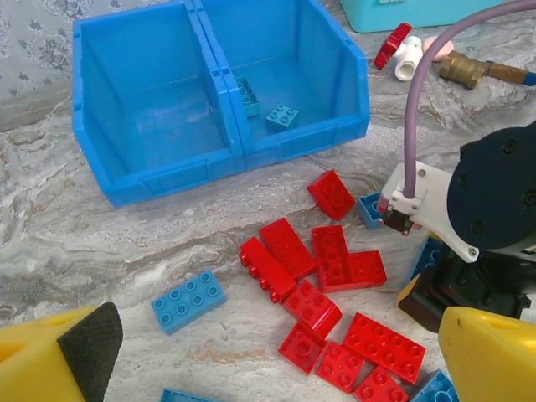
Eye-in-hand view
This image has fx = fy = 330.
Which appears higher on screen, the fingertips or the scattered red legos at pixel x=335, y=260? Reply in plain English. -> The scattered red legos at pixel x=335, y=260 is higher in the image.
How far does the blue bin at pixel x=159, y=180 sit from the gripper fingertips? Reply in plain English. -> roughly 29 cm
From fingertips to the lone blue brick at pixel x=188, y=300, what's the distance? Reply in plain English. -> 24 cm, roughly.
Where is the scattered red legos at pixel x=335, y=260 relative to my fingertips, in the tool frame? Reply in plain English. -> The gripper should go 6 cm right, 12 cm down and 20 cm forward.
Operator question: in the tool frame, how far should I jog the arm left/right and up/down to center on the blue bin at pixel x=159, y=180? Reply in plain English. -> To line the gripper up with the blue bin at pixel x=159, y=180 in its own frame, it should move 12 cm left and 6 cm down.
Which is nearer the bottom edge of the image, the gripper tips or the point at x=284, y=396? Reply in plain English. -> The point at x=284, y=396 is nearer the bottom of the image than the gripper tips.
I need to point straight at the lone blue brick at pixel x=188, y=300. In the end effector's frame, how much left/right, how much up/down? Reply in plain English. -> The in-plane displacement from the gripper axis to the lone blue brick at pixel x=188, y=300 amounts to 8 cm left and 14 cm down.
